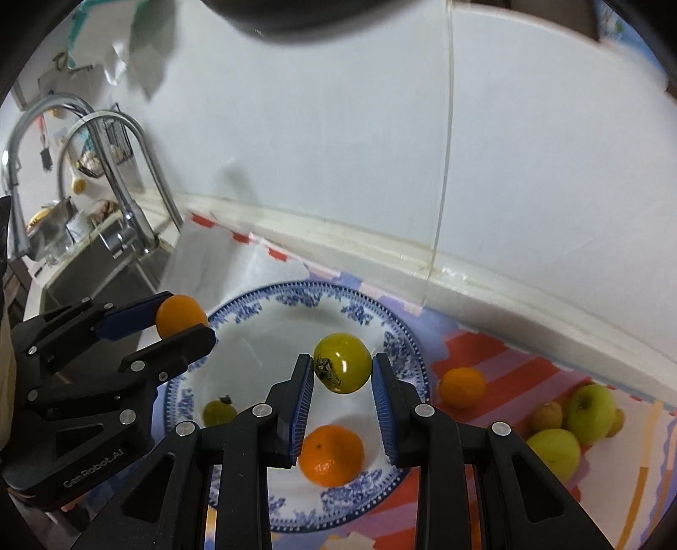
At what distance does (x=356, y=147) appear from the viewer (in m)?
0.17

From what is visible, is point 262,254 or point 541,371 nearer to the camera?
point 541,371

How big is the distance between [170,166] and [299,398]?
0.46 metres

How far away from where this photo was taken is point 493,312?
18.6 cm

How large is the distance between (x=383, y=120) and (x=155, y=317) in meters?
0.20

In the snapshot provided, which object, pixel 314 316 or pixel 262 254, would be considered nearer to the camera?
pixel 314 316

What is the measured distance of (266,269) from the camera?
26.7 centimetres

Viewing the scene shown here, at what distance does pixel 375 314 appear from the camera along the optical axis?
225 millimetres

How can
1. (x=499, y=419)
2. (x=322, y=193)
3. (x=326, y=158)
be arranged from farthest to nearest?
(x=322, y=193) > (x=326, y=158) > (x=499, y=419)

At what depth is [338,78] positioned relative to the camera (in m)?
0.14

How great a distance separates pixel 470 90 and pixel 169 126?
0.39 metres

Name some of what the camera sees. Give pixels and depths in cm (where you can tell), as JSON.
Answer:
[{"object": "blue-and-white plate", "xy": [262, 325], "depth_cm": 23.5}, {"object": "small green tomato", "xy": [219, 413], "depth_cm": 15.9}, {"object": "faucet", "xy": [111, 171]}, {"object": "mandarin", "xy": [332, 455], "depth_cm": 12.9}]

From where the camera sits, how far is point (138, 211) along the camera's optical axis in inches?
13.99

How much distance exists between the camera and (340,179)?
0.666ft

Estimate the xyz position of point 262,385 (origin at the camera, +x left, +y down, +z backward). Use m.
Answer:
(0.065, 0.077, -0.197)

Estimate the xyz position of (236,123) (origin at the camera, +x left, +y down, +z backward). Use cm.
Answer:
(10.8, -17.2, -21.0)

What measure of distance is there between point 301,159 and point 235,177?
11.7 centimetres

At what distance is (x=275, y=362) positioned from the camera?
21.1 cm
